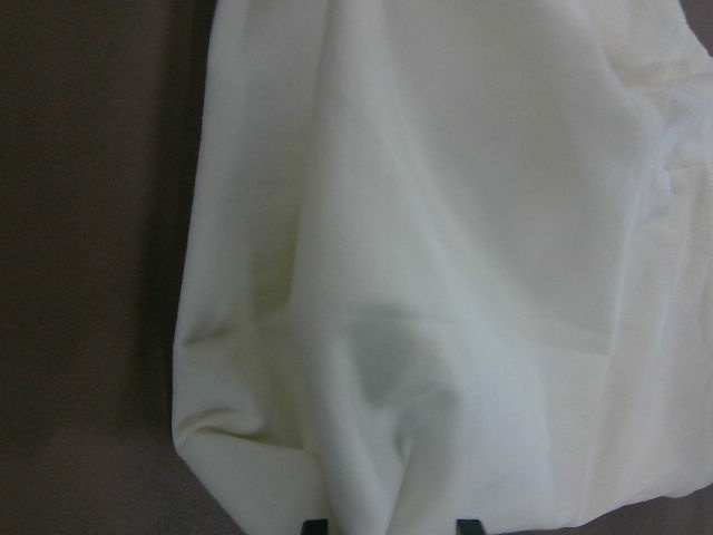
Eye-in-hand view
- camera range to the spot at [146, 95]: 14.8 cm.
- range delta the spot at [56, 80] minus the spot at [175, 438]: -2.8 cm.
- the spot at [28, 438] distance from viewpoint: 14.2 cm.
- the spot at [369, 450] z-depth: 16.9 cm.
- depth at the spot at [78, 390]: 14.8 cm.
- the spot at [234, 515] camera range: 17.1 cm.
